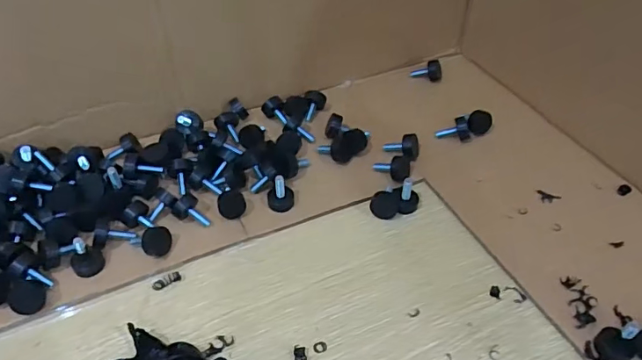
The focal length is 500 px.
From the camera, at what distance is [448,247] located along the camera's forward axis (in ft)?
1.421

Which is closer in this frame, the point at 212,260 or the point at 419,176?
the point at 212,260

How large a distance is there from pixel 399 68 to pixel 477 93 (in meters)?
0.099

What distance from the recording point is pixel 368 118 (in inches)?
21.82

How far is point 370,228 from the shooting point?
44.7cm

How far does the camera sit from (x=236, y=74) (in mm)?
538

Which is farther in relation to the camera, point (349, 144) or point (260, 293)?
point (349, 144)

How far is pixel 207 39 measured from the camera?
1.666 ft

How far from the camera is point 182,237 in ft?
1.414

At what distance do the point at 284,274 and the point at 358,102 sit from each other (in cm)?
24.3

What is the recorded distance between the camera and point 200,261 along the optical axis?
42.0cm

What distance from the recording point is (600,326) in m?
0.375

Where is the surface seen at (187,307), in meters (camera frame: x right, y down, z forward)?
(-0.106, 0.102, 0.394)

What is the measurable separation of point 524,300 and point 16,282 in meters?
0.398

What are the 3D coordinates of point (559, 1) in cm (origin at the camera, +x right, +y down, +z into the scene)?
(25.3, -19.0, 53.2)

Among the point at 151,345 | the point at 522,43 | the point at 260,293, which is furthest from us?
the point at 522,43

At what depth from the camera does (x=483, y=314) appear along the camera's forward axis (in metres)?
0.391

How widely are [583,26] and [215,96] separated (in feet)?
1.287

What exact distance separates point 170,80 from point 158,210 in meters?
0.145

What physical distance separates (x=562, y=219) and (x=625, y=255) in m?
0.056

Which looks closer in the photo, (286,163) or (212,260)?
(212,260)

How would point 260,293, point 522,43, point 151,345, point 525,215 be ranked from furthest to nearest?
point 522,43 → point 525,215 → point 260,293 → point 151,345

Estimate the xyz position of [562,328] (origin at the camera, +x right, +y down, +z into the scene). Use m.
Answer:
(0.183, 0.113, 0.381)
